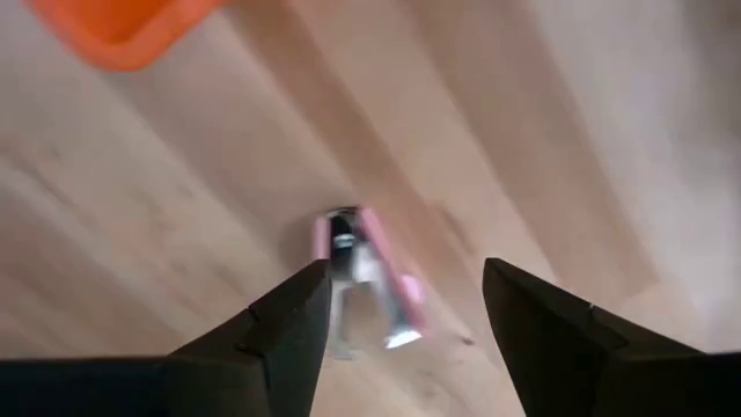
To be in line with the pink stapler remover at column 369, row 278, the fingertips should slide 1.3 centimetres to the left.
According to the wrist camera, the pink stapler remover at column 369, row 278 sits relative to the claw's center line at 1.4 centimetres down.
